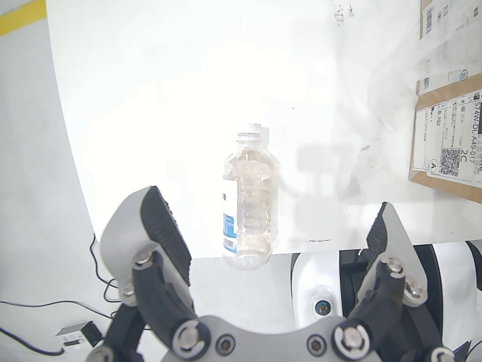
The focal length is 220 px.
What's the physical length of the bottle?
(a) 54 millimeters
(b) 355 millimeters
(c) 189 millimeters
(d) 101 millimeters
(c) 189 millimeters
